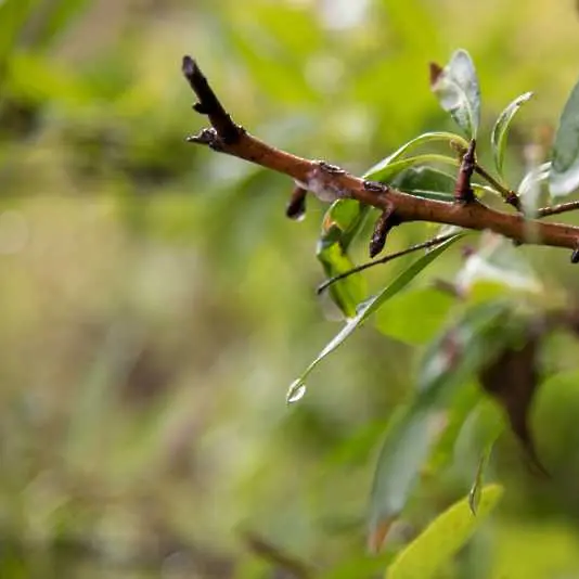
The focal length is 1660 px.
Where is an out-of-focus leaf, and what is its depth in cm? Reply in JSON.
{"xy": [427, 408], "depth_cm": 53.4}
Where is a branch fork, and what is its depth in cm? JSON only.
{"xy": [428, 208], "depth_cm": 42.3}
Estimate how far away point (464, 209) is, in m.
0.424
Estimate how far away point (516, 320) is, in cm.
57.2
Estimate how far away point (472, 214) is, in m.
0.424
